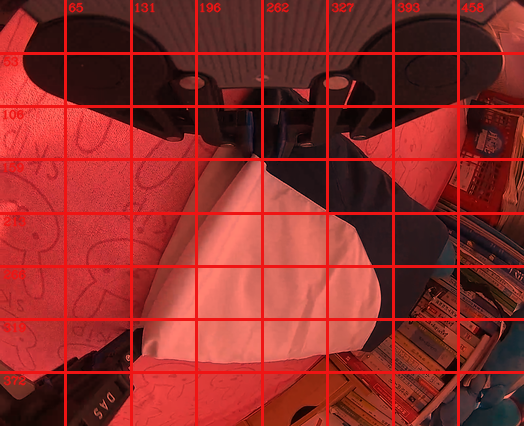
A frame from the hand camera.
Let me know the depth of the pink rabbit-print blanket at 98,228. ~138 mm.
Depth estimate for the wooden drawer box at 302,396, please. ~367 mm.
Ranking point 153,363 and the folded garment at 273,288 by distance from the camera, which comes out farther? Point 153,363.
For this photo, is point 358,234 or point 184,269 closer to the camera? Point 184,269.
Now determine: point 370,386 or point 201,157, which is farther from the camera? Point 370,386.
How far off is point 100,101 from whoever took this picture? ~58 mm.
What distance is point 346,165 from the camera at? ~160 mm.
